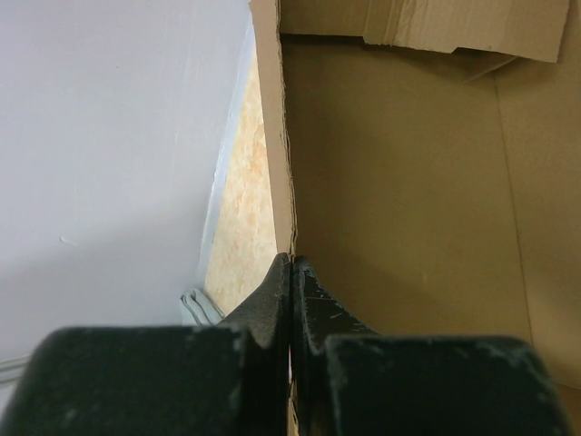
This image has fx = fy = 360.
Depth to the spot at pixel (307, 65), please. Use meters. 0.209 meters
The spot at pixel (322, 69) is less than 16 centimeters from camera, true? No
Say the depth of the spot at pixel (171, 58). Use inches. 20.9 inches
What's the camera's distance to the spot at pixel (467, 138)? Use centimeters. 24.1 centimeters
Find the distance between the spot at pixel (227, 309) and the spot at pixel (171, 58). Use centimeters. 43.5 centimeters
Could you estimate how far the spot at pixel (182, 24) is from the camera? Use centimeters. 51.4 centimeters
